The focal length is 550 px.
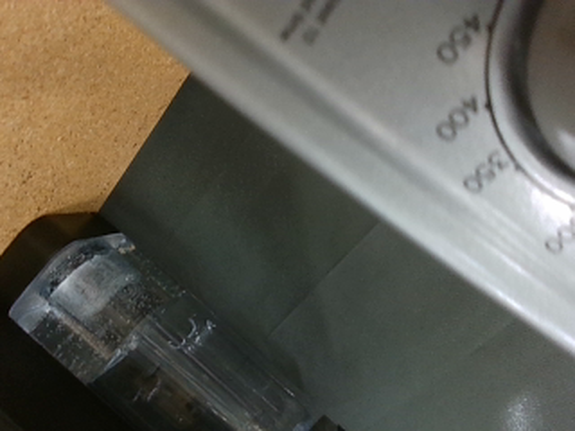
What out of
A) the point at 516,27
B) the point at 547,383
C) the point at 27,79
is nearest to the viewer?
the point at 516,27

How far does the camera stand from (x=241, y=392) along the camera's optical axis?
1.566ft

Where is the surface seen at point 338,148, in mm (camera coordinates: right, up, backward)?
(6, 9, -74)

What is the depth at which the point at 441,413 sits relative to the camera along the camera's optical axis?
465 mm

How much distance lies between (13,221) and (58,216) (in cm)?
5.0

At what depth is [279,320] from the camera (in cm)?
49.6

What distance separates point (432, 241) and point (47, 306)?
416 mm

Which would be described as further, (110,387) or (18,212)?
(110,387)

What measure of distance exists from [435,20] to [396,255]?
381 millimetres

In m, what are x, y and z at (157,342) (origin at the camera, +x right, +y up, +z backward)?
(-0.114, -0.106, -0.452)

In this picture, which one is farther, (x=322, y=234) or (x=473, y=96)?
(x=322, y=234)

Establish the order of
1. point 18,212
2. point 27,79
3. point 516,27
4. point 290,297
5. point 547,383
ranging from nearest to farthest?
1. point 516,27
2. point 27,79
3. point 18,212
4. point 547,383
5. point 290,297

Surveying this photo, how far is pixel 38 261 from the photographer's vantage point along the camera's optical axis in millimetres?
400

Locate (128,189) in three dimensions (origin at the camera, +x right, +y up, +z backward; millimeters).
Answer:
(-151, 21, -496)

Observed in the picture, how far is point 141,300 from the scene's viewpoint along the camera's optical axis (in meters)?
0.44

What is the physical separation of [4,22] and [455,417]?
425 mm

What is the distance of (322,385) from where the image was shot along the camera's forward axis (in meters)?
0.50

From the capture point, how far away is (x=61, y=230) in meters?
0.42

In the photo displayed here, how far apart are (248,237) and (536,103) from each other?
16.50 inches

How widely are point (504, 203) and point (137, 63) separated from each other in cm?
32.7

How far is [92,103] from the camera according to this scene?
347 millimetres

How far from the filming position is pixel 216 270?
50.0 cm

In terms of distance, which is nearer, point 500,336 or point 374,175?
point 374,175
